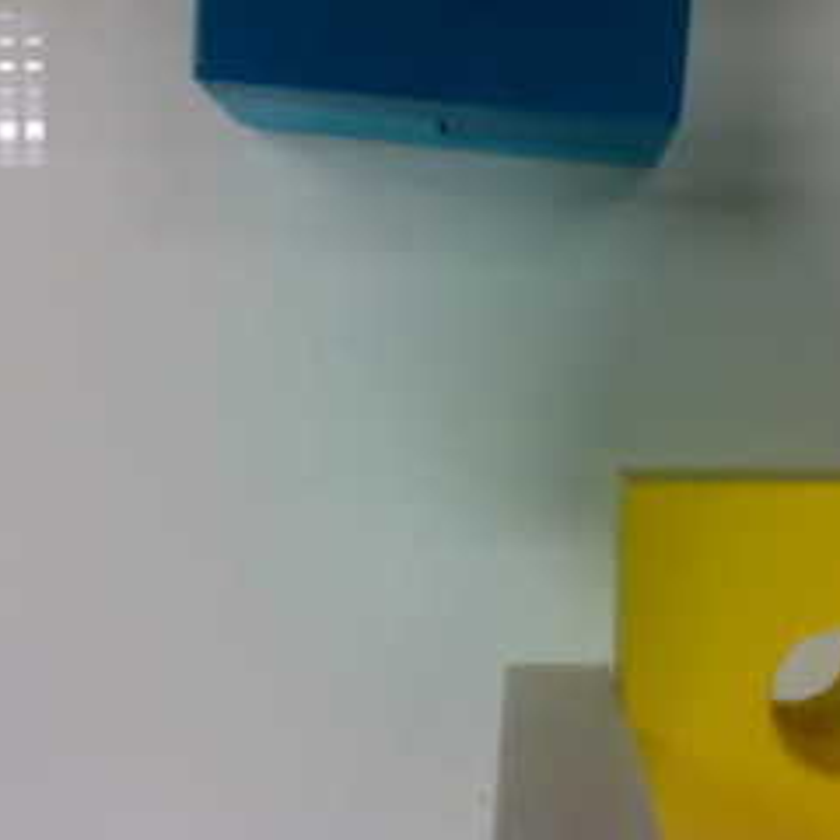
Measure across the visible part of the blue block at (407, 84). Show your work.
Real span ≈ 6.5 cm
Endpoints: (204, 84), (680, 84)
Apparent span = 680 − 204 = 476 px
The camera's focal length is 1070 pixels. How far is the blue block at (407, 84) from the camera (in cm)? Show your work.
Distance = focal length × real span / apparent span = 1070 × 6.5 / 476 = 14.6 cm
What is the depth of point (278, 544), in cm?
17.7
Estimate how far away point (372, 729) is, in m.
0.178
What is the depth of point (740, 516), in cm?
11.3
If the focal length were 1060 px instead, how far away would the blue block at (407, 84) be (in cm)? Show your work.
Distance = focal length × real span / apparent span = 1060 × 6.5 / 476 = 14.5 cm
